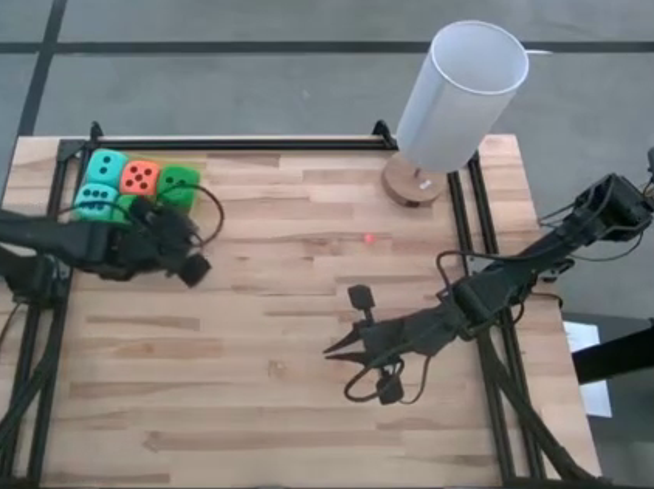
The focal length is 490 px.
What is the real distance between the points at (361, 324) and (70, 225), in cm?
47.5
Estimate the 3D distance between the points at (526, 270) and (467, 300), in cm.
9.1
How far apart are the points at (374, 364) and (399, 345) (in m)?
0.062
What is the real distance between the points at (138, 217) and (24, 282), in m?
0.234
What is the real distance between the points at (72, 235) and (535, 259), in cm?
66.7
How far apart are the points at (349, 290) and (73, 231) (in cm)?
43.6
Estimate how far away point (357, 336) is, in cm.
77.6
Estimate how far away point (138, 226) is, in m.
0.900
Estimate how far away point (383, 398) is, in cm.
74.4
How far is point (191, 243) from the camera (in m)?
0.887
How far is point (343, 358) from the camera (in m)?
0.798
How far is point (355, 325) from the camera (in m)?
0.787
